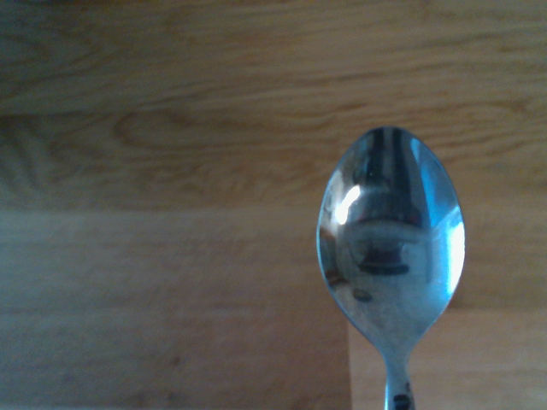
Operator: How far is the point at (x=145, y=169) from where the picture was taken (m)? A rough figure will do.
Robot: Approximately 0.24 m.
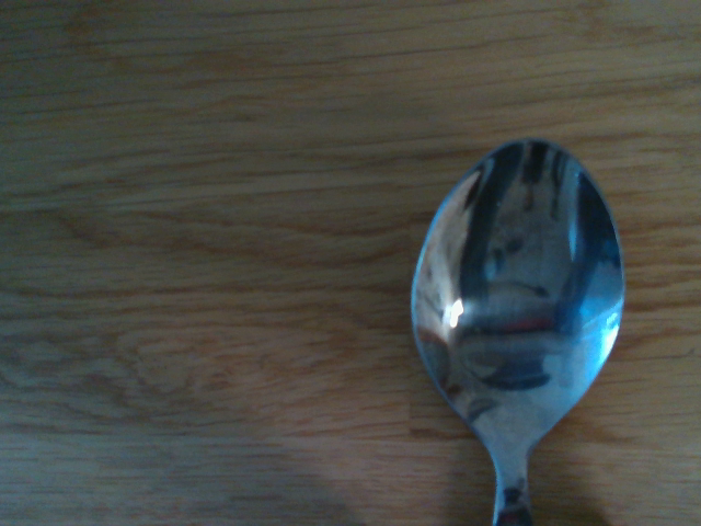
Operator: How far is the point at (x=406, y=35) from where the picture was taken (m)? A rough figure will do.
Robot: Approximately 0.15 m.
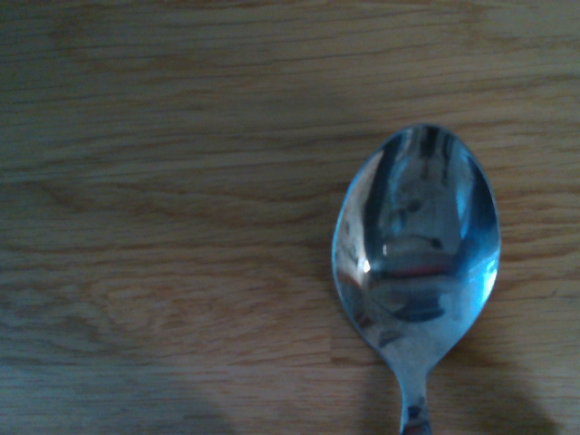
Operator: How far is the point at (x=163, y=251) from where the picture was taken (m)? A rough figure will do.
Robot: Approximately 0.15 m.
